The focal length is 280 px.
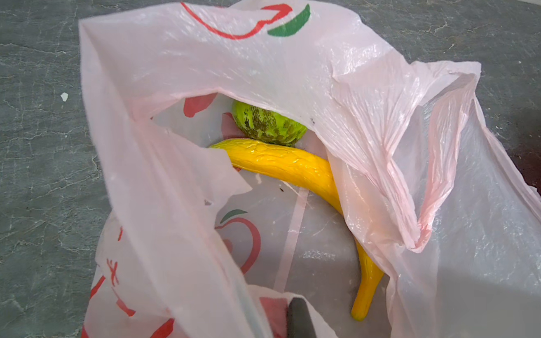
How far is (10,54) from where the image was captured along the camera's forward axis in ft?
0.993

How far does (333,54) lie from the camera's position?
13.1 centimetres

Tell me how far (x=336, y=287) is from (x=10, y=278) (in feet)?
0.819

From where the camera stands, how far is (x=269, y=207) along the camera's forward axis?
258 mm

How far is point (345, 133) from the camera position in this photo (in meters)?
0.149

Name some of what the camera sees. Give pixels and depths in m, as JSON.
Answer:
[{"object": "yellow banana", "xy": [279, 167], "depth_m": 0.249}, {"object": "green netted ball", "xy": [267, 126], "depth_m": 0.244}]

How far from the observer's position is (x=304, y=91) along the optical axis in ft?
0.441

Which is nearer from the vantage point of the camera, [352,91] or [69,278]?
[352,91]

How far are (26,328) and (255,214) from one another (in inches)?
6.92

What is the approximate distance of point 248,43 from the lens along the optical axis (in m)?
0.111

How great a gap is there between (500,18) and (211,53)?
570mm

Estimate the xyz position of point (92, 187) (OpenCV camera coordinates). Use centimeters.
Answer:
(-15.4, 1.4, 25.3)

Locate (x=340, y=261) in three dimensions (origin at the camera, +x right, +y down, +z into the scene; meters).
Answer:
(0.063, 0.076, 0.245)

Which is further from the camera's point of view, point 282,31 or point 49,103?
point 49,103

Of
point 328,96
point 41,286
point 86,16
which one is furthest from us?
point 86,16

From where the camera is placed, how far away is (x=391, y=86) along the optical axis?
0.472 feet

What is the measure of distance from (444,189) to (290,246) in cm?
12.9

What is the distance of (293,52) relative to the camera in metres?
0.123
